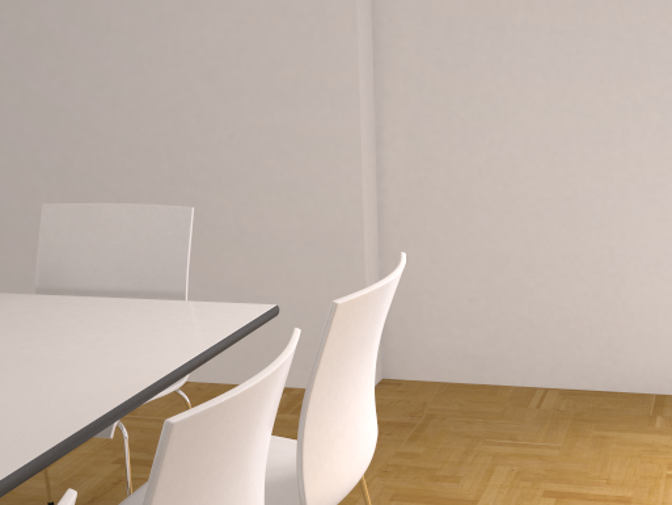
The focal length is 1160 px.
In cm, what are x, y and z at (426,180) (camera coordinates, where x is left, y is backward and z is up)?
(-35, -454, 28)

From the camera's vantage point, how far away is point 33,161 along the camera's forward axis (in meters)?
4.87

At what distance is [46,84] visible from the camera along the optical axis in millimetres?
4788

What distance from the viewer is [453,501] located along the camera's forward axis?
138 inches

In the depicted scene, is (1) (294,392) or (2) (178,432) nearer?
(2) (178,432)

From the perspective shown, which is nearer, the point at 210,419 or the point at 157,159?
the point at 210,419

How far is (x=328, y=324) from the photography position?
217 centimetres

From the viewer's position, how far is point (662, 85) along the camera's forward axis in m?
4.17

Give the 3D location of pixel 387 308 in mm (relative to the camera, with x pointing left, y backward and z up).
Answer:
(-109, -2456, -119)

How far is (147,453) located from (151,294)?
0.90 meters

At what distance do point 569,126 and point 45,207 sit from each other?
6.36ft

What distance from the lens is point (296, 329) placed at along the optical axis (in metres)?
1.97

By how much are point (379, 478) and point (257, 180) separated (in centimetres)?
138

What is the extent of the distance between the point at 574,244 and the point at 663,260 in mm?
342

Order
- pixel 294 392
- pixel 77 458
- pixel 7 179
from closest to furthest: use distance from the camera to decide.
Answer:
pixel 77 458
pixel 294 392
pixel 7 179

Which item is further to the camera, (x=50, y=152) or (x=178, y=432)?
(x=50, y=152)

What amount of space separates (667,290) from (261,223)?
1.59 meters

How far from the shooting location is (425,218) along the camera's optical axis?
4.57m

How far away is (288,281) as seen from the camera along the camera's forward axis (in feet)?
15.1

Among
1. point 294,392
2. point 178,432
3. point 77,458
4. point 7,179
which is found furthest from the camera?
point 7,179

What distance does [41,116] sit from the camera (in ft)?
15.8

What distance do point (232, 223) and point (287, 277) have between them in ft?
1.00

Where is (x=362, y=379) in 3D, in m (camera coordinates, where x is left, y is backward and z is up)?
(-0.06, -2.46, -0.27)
